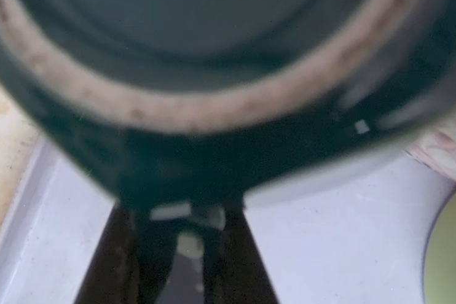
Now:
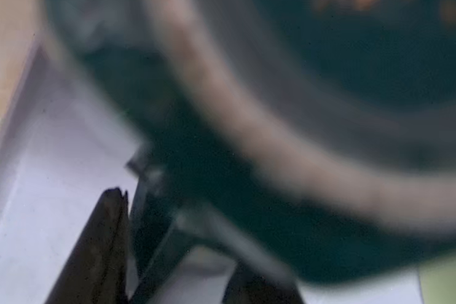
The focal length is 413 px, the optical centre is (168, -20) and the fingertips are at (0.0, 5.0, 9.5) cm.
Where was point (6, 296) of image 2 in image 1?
[41, 274]
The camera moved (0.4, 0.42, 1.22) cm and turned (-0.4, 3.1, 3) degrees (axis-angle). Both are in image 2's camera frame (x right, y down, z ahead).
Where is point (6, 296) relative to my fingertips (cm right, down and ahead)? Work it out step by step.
Same point in image 1: (41, 274)
Lens distortion: small
Corrected for the turn = (41, 274) rotated by (0.4, -3.1, -3) degrees = (33, 282)
Parallax in x = 33 - 6 = 27 px
Pixels from centre = 33 - 168 = -135 px
Depth = (focal length * move right - pixels from centre * move ahead) / parallax = (413 * 0.4 - (-135) * 1.22) / 27 = (165.2 - (-164.7)) / 27 = 329.9 / 27 = 12.2 cm
Right of the camera: about -4.8 cm
Down from the camera: about 8.8 cm
From the fingertips = (right, down, depth) - fingertips = (-4.8, 8.8, 12.2) - (0.0, 5.0, 9.5) = (-4.8, 3.8, 2.7) cm
Would the fingertips close on that exact spot? no
